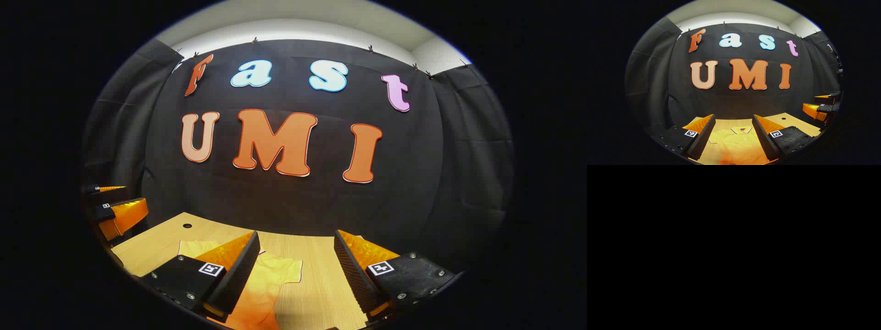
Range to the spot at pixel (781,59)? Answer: Close to 68.9 centimeters.
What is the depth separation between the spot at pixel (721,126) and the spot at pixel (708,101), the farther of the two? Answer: 11.1 centimeters farther.
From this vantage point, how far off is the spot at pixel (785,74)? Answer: Approximately 69.4 centimeters.
